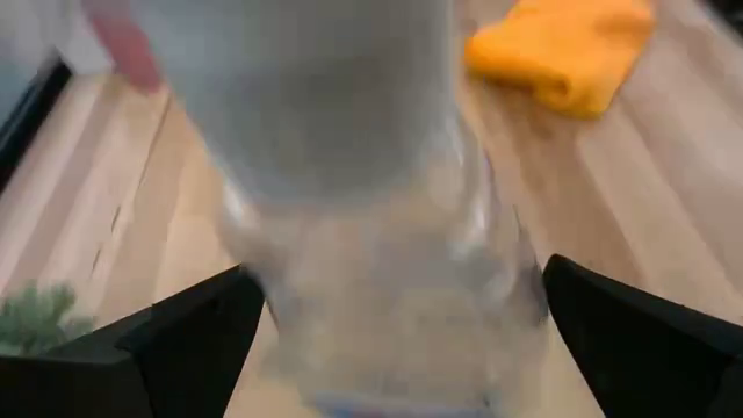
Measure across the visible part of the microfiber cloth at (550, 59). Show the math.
Real span ≈ 14.2 cm
Edge pixels: (466, 59), (636, 59)
Span in pixels = 636 - 466 = 170 px
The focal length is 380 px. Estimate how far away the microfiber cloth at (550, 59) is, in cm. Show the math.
Distance = focal length · real span / span in pixels = 380 · 14.2 / 170 = 31.7 cm
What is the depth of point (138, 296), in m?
0.277
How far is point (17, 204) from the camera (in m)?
0.336
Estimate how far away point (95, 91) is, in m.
0.413
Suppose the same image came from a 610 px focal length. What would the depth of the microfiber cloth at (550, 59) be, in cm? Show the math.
Distance = focal length · real span / span in pixels = 610 · 14.2 / 170 = 51.0 cm
